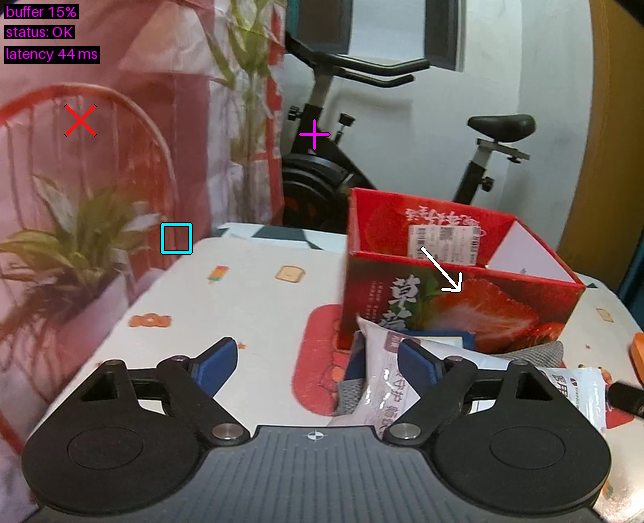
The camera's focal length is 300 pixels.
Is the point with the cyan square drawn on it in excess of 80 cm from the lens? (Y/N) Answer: N
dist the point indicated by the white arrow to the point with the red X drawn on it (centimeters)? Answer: Approximately 43.9 cm
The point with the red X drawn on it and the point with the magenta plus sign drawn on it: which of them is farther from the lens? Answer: The point with the magenta plus sign drawn on it
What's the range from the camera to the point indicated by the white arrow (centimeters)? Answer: Approximately 28.2 cm
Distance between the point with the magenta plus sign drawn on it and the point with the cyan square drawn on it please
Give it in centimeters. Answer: Approximately 63.8 cm
